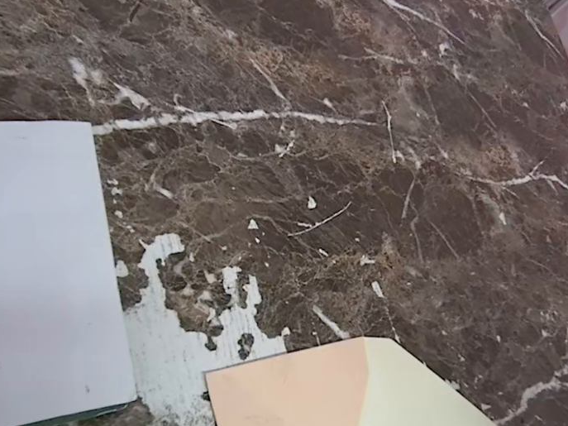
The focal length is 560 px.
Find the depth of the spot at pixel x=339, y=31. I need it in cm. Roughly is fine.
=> 47 cm.
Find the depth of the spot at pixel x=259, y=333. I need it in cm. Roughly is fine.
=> 30 cm.
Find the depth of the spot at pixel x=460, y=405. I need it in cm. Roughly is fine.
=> 36 cm.
